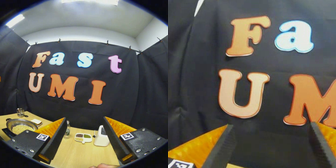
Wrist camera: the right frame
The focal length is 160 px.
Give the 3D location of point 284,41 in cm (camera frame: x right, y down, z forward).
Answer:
(19.3, -28.7, 90.3)

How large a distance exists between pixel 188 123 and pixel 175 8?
0.893 metres

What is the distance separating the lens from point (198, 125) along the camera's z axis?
3.294 feet

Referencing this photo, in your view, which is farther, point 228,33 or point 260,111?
point 228,33

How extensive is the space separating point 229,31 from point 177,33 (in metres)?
0.375

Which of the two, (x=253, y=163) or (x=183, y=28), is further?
(x=183, y=28)

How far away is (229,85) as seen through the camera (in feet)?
3.187

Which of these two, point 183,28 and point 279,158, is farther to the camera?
point 183,28

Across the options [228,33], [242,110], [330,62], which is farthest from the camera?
[228,33]

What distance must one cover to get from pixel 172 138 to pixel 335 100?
1036 mm

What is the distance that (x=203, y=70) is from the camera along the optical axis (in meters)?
1.060

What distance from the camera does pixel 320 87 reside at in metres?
0.791

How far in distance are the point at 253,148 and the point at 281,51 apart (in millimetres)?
665

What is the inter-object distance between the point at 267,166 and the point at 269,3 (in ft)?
3.968

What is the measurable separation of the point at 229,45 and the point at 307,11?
0.590m

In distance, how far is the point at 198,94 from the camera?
3.447 feet

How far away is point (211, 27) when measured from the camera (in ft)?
3.619

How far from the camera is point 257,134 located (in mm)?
861

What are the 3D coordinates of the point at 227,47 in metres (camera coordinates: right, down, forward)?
(-0.166, -0.271, 1.032)

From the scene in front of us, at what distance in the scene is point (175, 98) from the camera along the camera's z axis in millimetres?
1020

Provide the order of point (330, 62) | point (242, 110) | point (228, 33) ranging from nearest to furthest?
point (330, 62) → point (242, 110) → point (228, 33)

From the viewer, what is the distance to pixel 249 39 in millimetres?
991

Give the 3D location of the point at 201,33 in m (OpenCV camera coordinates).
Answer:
(-0.391, -0.411, 1.099)
